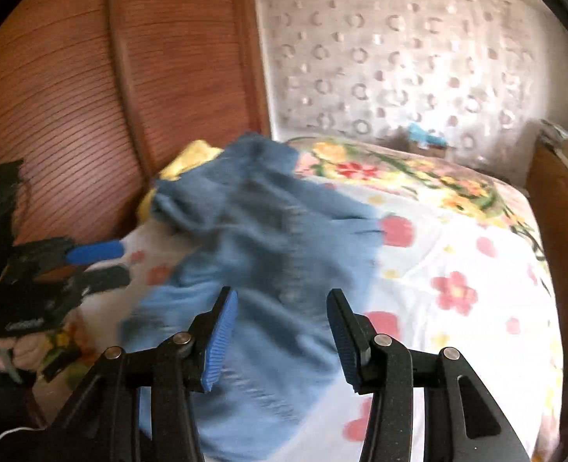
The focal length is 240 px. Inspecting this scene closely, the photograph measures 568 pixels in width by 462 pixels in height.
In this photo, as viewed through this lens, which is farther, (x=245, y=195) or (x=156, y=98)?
(x=156, y=98)

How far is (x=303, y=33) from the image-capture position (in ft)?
4.970

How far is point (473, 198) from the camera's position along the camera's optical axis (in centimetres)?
82.2

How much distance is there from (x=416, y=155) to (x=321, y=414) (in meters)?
1.365

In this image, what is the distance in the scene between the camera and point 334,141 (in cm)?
133.4

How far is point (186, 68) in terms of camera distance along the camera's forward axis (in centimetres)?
77.3

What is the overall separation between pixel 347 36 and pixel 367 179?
1356mm

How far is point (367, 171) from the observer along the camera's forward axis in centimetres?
107.5

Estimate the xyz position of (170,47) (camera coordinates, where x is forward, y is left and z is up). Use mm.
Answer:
(664, 441, 721)

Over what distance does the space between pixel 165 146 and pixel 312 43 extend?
62.54 inches

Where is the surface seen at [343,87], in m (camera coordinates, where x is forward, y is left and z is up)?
(1.688, -0.495, 1.181)

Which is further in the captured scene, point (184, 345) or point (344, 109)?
point (344, 109)

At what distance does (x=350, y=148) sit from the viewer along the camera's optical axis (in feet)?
4.153

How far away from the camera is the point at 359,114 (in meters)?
1.779

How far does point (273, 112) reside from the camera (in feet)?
7.077

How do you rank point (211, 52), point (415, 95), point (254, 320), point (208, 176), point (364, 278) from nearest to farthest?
1. point (254, 320)
2. point (364, 278)
3. point (208, 176)
4. point (211, 52)
5. point (415, 95)

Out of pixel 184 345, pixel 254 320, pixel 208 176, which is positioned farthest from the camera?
pixel 208 176

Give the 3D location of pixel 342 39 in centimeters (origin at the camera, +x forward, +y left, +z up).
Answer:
(142.0, -46.8, 151.5)

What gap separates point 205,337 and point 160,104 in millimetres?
954

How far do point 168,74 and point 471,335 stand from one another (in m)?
1.104

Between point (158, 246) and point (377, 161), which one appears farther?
point (377, 161)

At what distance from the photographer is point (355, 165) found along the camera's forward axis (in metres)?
1.140

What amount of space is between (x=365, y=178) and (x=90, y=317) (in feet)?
3.487
